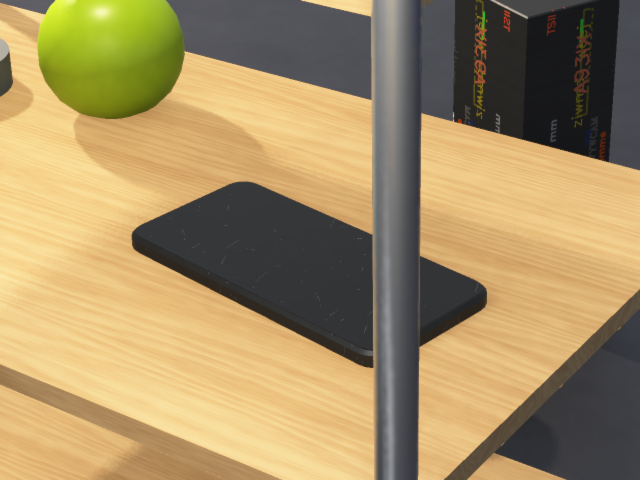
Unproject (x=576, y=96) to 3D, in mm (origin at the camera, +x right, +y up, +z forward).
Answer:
(156, 87, 1046)

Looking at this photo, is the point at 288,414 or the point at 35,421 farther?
the point at 35,421

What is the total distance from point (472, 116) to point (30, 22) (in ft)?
0.917

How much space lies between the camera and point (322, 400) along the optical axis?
25.76 inches

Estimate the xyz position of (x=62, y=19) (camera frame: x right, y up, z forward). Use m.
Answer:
(-0.127, 0.109, 0.848)

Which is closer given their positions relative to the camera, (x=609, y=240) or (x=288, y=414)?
(x=288, y=414)

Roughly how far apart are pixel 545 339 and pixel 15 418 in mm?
405

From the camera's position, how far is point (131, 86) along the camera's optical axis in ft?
2.786

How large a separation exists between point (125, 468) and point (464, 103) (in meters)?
0.321

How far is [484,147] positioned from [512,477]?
19.5 centimetres

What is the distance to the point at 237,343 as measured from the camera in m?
0.691

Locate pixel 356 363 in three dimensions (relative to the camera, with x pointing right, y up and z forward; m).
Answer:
(0.014, -0.049, 0.675)

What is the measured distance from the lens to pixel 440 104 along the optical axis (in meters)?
1.384

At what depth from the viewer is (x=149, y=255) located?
750 mm

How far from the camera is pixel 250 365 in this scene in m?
0.677

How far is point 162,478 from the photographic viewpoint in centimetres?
93.6

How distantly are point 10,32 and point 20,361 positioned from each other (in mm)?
355

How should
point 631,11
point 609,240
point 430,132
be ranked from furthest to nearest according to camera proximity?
point 631,11 → point 430,132 → point 609,240

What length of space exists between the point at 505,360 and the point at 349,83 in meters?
0.770

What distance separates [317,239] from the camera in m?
0.749

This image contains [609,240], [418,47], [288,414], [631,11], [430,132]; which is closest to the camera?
[418,47]

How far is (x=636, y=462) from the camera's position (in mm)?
957
